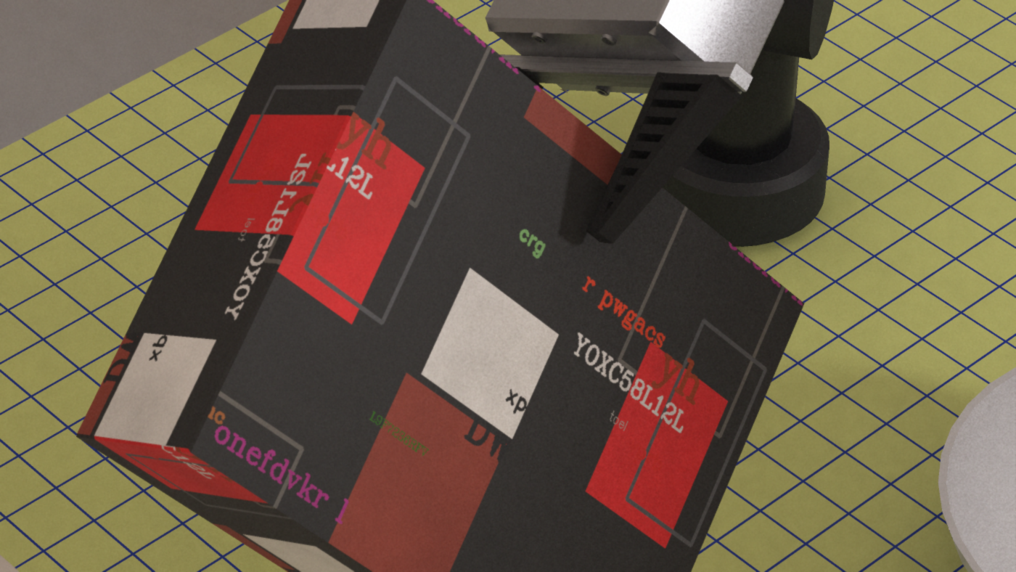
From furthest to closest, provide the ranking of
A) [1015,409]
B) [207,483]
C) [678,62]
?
1. [1015,409]
2. [678,62]
3. [207,483]

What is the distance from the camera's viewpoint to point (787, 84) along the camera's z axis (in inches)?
54.71

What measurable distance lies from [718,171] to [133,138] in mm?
264

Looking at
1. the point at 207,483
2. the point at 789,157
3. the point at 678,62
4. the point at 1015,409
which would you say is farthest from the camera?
the point at 789,157

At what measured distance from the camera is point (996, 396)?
1.275m

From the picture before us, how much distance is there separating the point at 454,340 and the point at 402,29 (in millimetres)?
95

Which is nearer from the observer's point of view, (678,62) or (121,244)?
(678,62)

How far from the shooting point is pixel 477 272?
39.64 inches

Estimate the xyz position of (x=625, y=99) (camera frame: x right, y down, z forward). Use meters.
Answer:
(0.053, -0.084, 1.497)

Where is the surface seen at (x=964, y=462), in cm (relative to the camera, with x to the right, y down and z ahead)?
(17.3, 6.7, 126.0)

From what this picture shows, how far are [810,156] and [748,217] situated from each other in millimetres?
38

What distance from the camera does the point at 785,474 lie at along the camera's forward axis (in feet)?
4.318

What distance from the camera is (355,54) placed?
987mm

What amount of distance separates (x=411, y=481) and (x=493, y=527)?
0.118ft

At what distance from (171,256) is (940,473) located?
1.191ft

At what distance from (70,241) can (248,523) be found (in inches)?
17.58

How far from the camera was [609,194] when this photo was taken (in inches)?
40.49

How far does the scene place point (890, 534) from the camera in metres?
1.292

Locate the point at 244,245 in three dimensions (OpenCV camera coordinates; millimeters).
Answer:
(-77, -12, 974)

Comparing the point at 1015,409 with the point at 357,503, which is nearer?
the point at 357,503

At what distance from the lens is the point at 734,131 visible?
4.579 ft

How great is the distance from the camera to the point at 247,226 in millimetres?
978
